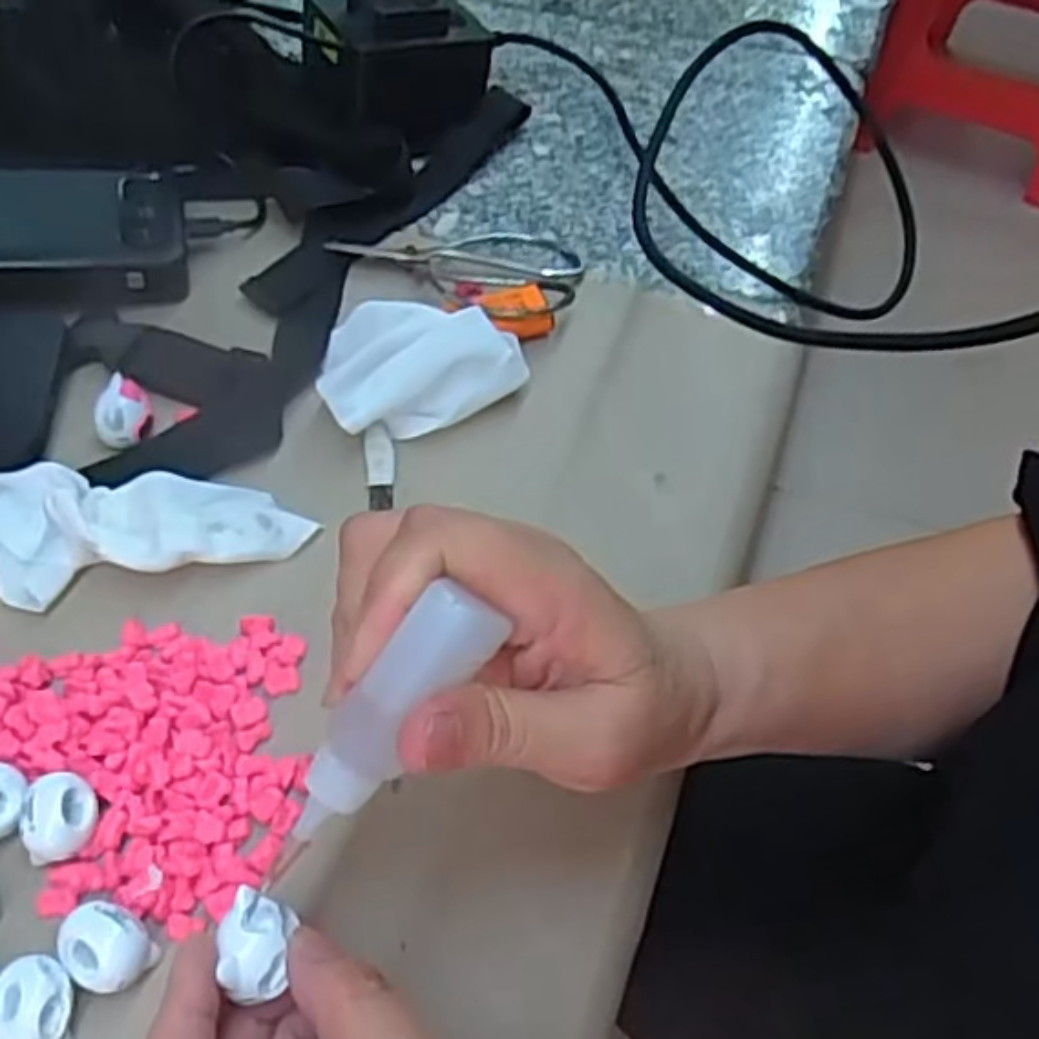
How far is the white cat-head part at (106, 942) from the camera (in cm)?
29.5
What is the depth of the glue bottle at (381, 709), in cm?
25.6
